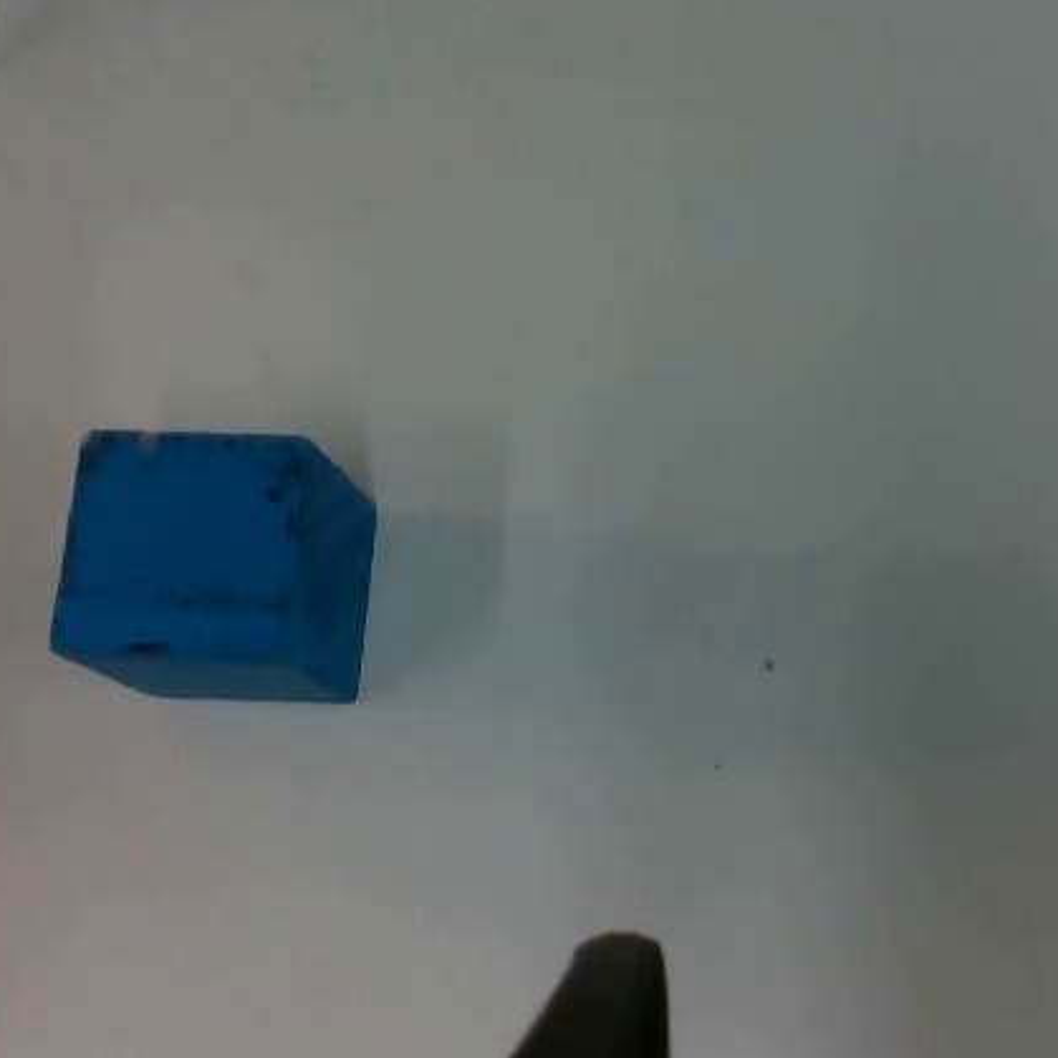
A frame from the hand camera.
I'm about to grab the blue block. How wide is it? Give it in meters.
0.068
